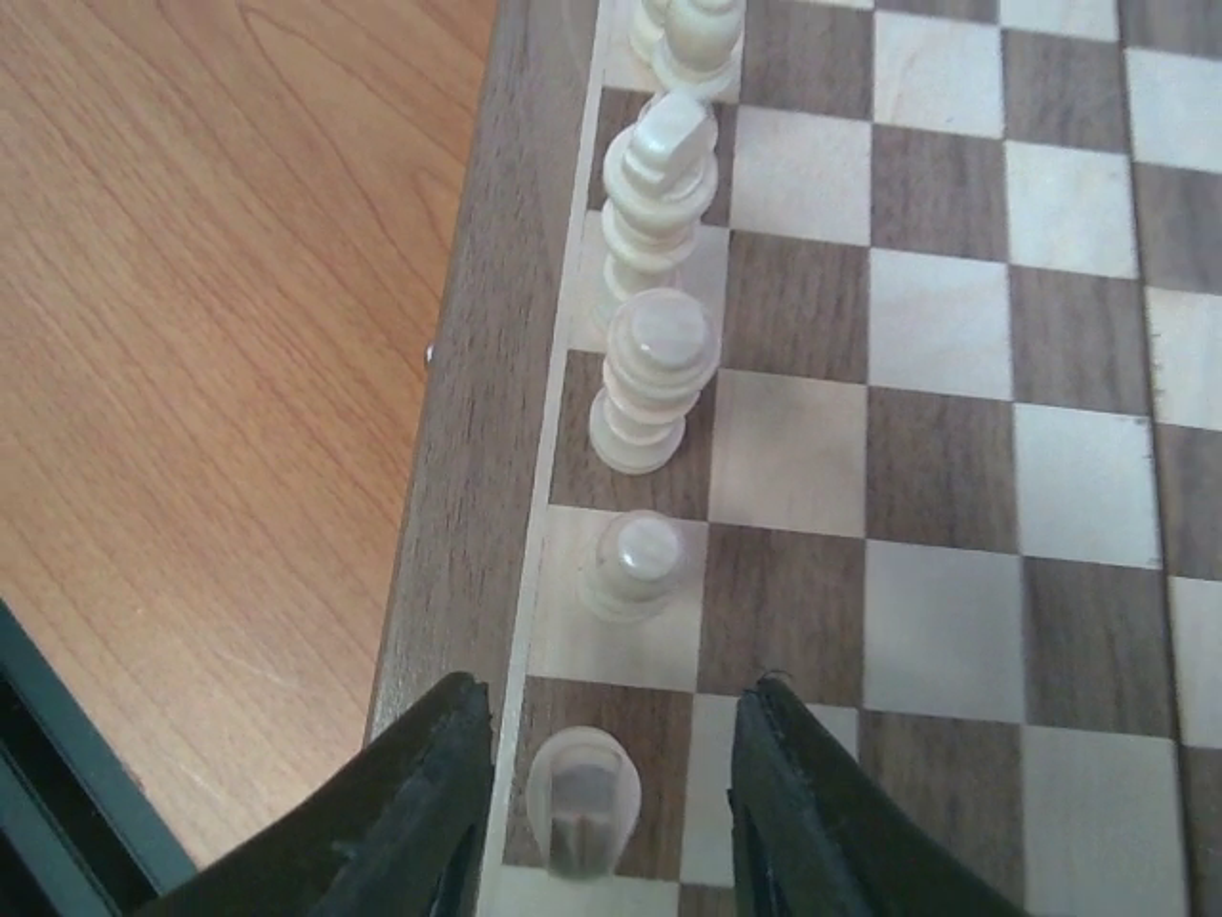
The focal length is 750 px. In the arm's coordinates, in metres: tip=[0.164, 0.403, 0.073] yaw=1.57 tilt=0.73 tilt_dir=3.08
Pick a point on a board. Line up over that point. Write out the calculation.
Board: at (944, 478)
Going straight down, the gripper lands at: (608, 708)
Error right in the image ≈ 0.064 m
Error up in the image ≈ 0.042 m
Image right, in the arm's axes = (cos(yaw), sin(yaw)) = (cos(1.57), sin(1.57)) = (0.001, 1.000)
Image up, in the arm's axes = (-sin(yaw), cos(yaw)) = (-1.000, 0.001)
Move = error right * image right + error up * image up = 0.064 * (0.001, 1.000) + 0.042 * (-1.000, 0.001) = (-0.042, 0.064) m
Target = tip + move = (0.164, 0.403) + (-0.042, 0.064) = (0.122, 0.467) m
Distance to move = sqrt((-0.042)^2 + 0.064^2) = 0.077 m
Lined up to begin with (within 0.02 m)? 0.077 >= 0.02, so no
